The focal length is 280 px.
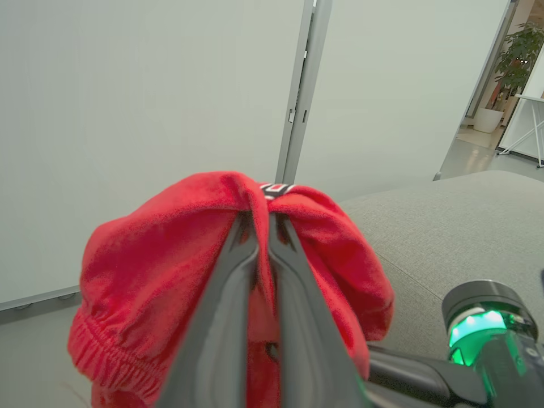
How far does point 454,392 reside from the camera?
0.108 m

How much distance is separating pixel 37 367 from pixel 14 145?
442 millimetres

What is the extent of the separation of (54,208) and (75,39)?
0.316 metres

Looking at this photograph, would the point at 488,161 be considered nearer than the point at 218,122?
No

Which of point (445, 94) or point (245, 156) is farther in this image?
point (445, 94)

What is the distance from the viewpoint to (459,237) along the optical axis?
1.758ft

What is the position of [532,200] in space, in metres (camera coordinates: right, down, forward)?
(0.722, -0.009, 0.784)

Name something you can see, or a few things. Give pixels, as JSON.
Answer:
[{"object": "potted plant", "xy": [515, 56]}]

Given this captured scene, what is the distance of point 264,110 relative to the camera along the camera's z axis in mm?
701

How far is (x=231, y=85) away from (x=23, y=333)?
28.66 inches

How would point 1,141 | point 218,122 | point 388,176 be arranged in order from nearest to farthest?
point 1,141 → point 218,122 → point 388,176

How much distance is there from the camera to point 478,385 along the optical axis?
4.38 inches

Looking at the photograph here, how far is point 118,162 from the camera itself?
1.806 feet

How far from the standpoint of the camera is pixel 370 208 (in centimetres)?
61.5

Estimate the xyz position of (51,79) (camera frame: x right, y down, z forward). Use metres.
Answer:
(-0.369, -0.210, 0.425)

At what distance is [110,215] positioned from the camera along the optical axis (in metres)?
0.587

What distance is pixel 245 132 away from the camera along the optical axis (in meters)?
0.696

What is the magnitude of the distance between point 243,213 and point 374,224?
51.8cm
